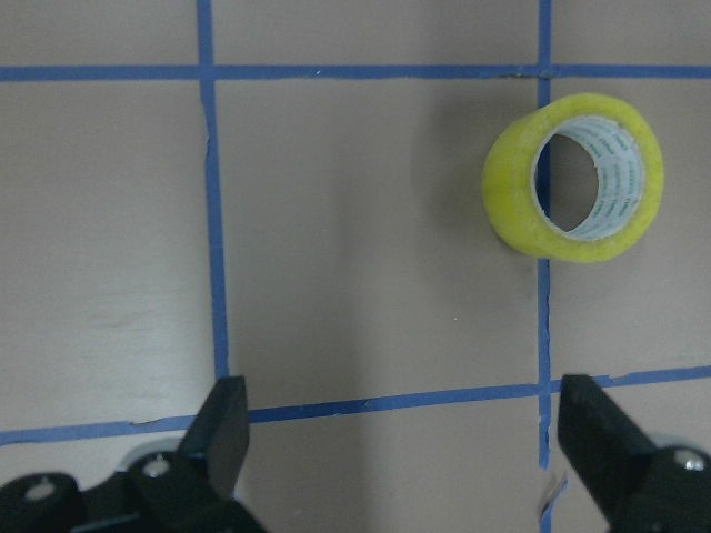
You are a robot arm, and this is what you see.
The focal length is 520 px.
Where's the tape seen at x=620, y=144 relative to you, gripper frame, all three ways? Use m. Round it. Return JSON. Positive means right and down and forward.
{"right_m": 0.16, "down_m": -0.08, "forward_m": 0.22}
